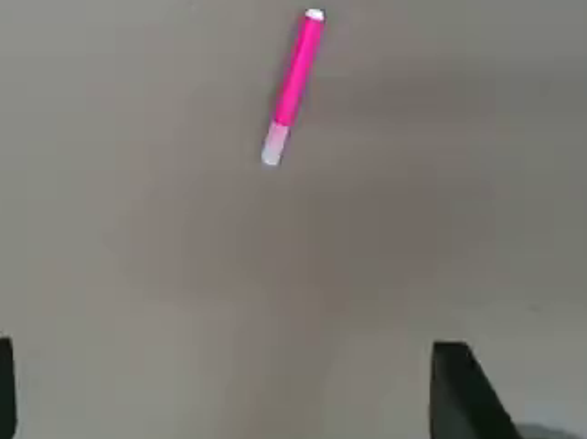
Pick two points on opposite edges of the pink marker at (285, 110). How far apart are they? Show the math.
Real span ≈ 13.4 cm
Edge pixels: (268, 165), (317, 10)
Span in pixels = √((317 - 268)² + (165 - 10)²) = 163 px
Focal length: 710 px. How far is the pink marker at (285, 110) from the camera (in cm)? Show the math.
Distance = focal length · real span / span in pixels = 710 · 13.4 / 163 = 58.4 cm
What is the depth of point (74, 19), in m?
0.554
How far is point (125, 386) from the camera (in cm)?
65.3
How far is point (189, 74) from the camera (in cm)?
57.2
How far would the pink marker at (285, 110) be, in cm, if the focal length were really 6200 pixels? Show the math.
Distance = focal length · real span / span in pixels = 6200 · 13.4 / 163 = 509.7 cm
